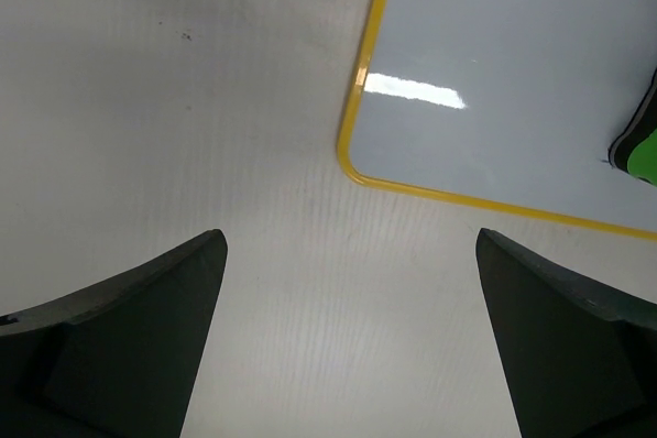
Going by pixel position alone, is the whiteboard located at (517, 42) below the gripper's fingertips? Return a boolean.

False

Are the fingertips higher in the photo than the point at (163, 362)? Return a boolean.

True

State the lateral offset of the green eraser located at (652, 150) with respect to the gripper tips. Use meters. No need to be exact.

Right: 0.17 m

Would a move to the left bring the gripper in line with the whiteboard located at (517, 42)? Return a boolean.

False

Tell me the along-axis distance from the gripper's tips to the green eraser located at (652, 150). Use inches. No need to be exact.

3 in

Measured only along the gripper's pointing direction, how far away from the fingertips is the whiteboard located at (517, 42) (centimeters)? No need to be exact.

12 cm

